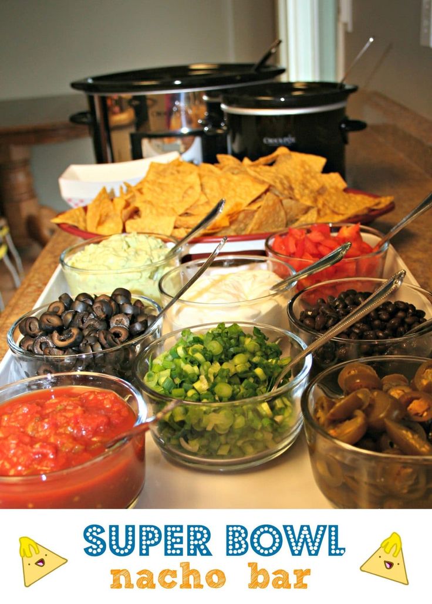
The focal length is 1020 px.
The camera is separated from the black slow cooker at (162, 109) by 139.1 centimetres.
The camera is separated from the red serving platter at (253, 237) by 108.8 centimetres.
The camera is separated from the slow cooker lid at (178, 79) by 142.5 centimetres.
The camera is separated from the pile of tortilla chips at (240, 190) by 115.2 centimetres.
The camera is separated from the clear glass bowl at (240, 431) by 78.7 centimetres.
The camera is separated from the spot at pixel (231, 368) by 80.9 centimetres.
